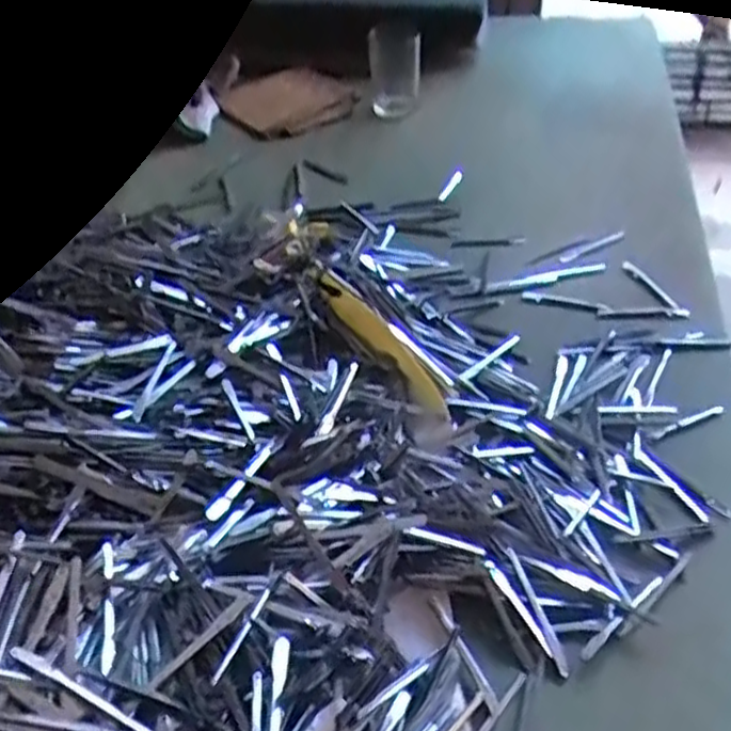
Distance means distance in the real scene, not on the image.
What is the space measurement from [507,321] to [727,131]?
6.927 feet

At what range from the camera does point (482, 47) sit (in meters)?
1.021

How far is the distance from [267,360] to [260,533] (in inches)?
5.68

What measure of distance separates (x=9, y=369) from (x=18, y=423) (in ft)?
0.137

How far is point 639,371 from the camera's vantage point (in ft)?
1.821

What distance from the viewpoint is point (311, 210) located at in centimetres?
76.1

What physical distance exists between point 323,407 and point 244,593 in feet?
0.533

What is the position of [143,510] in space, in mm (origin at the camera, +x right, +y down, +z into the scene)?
(-114, 75, 397)

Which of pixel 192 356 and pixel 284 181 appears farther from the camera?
pixel 284 181

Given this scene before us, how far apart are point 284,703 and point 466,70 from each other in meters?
0.925

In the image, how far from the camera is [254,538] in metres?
0.379

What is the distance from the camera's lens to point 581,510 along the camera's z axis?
45.8cm

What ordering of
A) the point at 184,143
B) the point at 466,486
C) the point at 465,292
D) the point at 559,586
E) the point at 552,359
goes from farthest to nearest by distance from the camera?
the point at 184,143 → the point at 465,292 → the point at 552,359 → the point at 466,486 → the point at 559,586

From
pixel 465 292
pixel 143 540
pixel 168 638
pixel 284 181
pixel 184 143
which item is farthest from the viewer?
pixel 184 143

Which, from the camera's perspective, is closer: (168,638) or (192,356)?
(168,638)

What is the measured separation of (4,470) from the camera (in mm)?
386

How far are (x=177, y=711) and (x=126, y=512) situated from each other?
0.118 meters

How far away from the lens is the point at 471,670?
1.289ft

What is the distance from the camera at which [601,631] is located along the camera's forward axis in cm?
40.1

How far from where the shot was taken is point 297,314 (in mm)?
546

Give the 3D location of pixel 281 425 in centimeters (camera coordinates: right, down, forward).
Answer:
(-5.1, 3.6, 47.0)

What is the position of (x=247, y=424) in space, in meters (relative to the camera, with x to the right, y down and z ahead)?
(-0.070, 0.034, 0.453)

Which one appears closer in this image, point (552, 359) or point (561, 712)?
point (561, 712)
